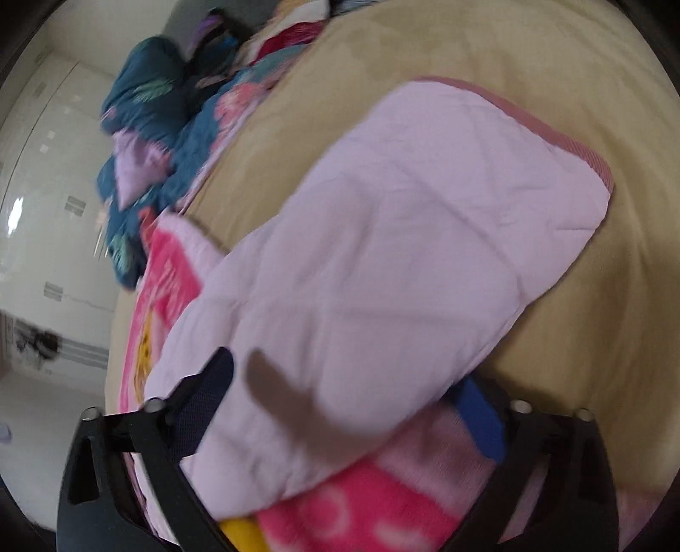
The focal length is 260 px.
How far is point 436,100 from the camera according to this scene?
0.120 m

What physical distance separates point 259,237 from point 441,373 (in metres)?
0.130

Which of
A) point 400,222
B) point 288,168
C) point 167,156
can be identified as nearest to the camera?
point 400,222

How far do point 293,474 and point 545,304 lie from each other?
13.7 cm

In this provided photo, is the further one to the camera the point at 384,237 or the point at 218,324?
the point at 218,324

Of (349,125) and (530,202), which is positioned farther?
(349,125)

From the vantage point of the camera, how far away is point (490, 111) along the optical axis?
0.332 ft

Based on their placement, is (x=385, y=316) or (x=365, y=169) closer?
(x=385, y=316)

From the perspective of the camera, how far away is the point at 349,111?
0.695 ft

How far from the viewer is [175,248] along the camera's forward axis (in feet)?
1.233

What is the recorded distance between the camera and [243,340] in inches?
5.42

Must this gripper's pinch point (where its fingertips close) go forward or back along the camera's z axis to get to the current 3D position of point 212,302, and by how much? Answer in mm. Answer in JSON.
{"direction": "forward", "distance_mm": 40}

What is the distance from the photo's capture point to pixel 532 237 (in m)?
0.080

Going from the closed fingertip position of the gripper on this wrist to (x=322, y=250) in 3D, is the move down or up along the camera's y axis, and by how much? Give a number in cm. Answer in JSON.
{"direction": "up", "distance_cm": 5.0}

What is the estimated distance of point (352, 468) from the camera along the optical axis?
96mm

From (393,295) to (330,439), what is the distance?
0.226ft

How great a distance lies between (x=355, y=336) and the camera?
0.105 m

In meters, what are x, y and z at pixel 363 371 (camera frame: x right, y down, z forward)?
(0.010, 0.036, 0.099)

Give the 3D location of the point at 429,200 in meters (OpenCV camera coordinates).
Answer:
(0.041, -0.036, 0.109)

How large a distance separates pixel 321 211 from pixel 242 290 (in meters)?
0.069

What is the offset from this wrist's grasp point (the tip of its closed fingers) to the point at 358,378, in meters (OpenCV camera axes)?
(0.007, 0.003, -0.030)

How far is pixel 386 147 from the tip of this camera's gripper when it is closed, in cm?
11.3

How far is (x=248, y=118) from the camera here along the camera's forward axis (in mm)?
389

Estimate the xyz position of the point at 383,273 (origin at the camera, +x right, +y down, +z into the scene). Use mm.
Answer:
(19, -2, 107)

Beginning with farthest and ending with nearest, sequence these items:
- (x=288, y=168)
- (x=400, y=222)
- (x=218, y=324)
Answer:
1. (x=288, y=168)
2. (x=218, y=324)
3. (x=400, y=222)

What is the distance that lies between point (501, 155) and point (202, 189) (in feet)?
1.487

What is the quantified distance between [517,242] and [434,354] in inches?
2.17
